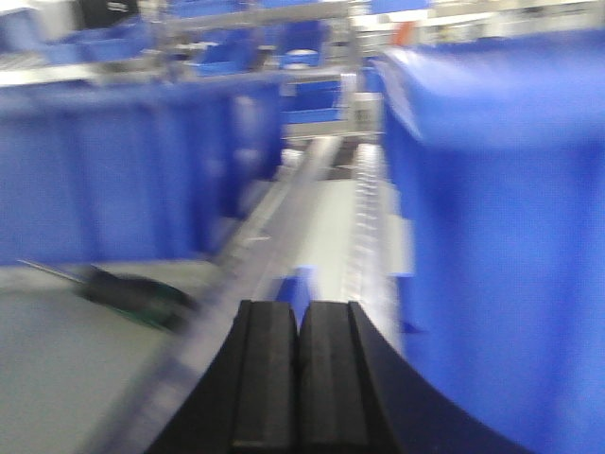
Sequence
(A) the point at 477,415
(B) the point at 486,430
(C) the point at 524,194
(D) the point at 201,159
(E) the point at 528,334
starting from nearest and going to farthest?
(B) the point at 486,430 < (C) the point at 524,194 < (E) the point at 528,334 < (A) the point at 477,415 < (D) the point at 201,159

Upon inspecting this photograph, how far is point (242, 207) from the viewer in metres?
0.540

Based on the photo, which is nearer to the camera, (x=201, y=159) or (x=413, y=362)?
(x=413, y=362)

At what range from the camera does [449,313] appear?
19.2cm

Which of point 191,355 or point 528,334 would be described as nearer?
point 528,334

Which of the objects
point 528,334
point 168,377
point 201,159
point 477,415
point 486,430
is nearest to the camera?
point 486,430

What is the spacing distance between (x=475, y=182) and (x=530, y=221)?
24 mm

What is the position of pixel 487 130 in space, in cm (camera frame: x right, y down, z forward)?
(5.9, -2.6, 15.0)

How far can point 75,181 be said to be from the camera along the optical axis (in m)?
0.391

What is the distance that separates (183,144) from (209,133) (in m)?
0.043

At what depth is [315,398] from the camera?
0.247ft

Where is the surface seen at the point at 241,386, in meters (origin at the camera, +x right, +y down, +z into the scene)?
(-0.010, 0.029, 0.078)

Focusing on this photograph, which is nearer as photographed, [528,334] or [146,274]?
[528,334]

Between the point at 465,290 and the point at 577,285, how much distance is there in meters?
0.039

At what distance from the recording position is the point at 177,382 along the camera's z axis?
254mm

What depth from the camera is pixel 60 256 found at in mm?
415

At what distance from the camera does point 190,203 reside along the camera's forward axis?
1.308 ft

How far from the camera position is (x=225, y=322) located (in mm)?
304

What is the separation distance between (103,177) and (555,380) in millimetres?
344

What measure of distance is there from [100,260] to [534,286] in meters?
0.351

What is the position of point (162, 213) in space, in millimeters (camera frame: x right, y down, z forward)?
(-117, 1, 392)

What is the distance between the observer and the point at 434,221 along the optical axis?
0.181m

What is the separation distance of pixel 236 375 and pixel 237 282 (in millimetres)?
269
